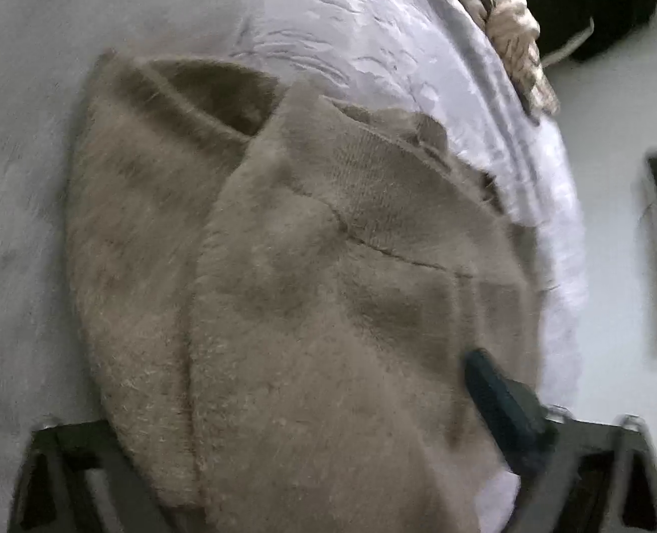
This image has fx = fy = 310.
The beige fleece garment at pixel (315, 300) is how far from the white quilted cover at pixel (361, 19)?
25.0 cm
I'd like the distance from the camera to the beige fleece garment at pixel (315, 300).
16.0 cm
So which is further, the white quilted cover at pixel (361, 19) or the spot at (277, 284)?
the white quilted cover at pixel (361, 19)
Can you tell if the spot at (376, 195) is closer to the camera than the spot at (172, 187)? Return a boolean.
false
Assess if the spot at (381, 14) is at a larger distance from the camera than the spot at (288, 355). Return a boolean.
true
